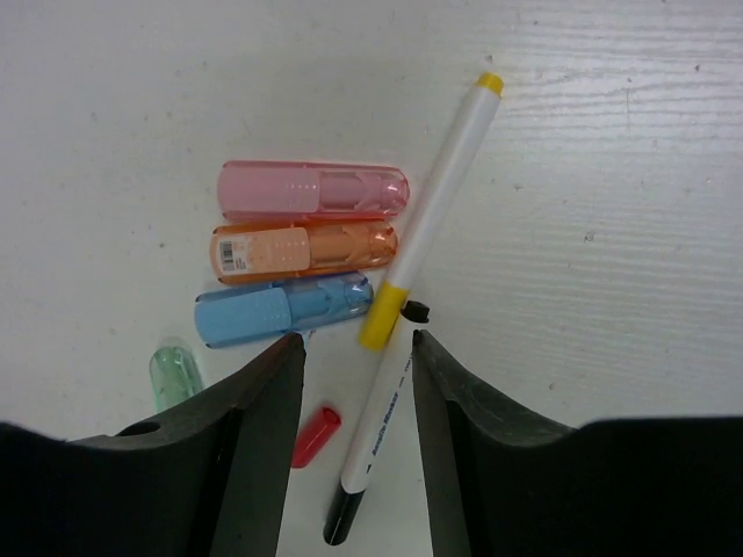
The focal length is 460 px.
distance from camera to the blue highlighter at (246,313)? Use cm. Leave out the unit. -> 20.8
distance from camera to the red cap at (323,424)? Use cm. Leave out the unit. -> 21.3
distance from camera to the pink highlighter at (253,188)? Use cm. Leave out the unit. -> 19.9
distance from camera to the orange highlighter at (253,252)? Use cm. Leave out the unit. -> 20.3
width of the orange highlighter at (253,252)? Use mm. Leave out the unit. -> 23
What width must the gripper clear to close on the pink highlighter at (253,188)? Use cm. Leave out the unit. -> 2.4
